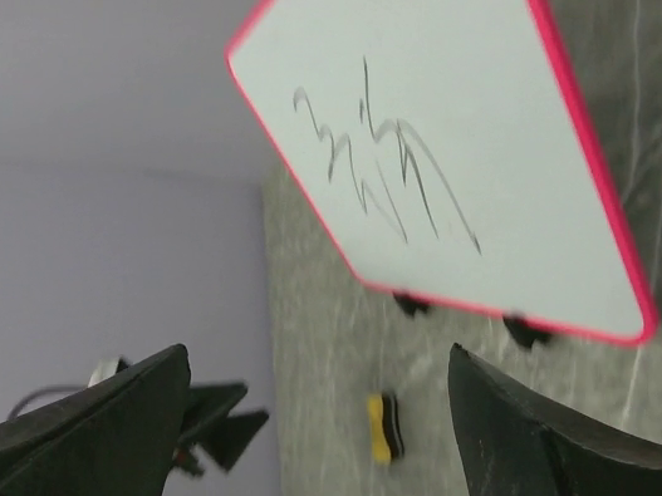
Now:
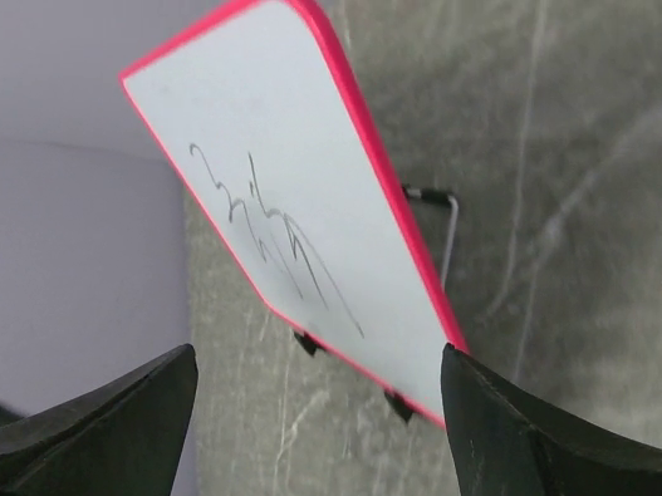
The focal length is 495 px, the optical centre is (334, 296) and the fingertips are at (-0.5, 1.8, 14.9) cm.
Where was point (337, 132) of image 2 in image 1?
out of view
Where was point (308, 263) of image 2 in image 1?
[419, 179]
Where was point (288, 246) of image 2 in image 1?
[397, 170]
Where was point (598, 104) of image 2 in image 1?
out of view
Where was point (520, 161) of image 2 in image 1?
[635, 50]
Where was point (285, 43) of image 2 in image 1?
out of view
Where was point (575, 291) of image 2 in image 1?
out of view
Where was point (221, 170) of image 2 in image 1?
[327, 107]
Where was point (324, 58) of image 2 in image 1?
out of view
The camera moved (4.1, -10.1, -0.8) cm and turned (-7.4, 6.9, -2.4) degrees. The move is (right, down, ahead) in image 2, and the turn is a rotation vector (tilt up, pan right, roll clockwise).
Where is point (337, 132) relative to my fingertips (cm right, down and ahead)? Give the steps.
Same point in image 1: out of view, so can't triangulate
Depth by eye ≈ 19.7 cm
Right of the camera = (x − centre x) × depth / focal length = (337 − 334) × 19.7 / 495 = 0.1 cm
Down from the camera = (y − centre y) × depth / focal length = (132 − 296) × 19.7 / 495 = -6.5 cm
From the fingertips = (right, down, depth) − fingertips = (0.1, -6.5, 19.7) − (-0.5, 1.8, 14.9) = (0.6, -8.3, 4.8) cm
Is that point where the fingertips would close? no
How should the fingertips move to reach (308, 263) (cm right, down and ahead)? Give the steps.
Same point in image 1: (419, 179)
Lens distortion: small
With the camera's turn undone = (419, 179) rotated by (7.4, -6.9, 2.4) degrees = (367, 114)
Disparity in y = 114 − 263 = -149 px
Pixels from centre = 114 − 296 = -182 px
Depth = (focal length × move down − pixels from centre × move ahead) / disparity = (495 × (-10.1) − (-182) × (-0.8)) / (-149) = (-4999.5 − 145.6) / (-149) = -5145.1 / (-149) = 34.5 cm
Right of the camera = (x − centre x) × depth / focal length = (308 − 334) × 34.5 / 495 = -1.8 cm
Down from the camera = (y − centre y) × depth / focal length = (263 − 296) × 34.5 / 495 = -2.3 cm
From the fingertips = (right, down, depth) − fingertips = (-1.8, -2.3, 34.5) − (-0.5, 1.8, 14.9) = (-1.3, -4.1, 19.6) cm
Is that point where the fingertips would close? no
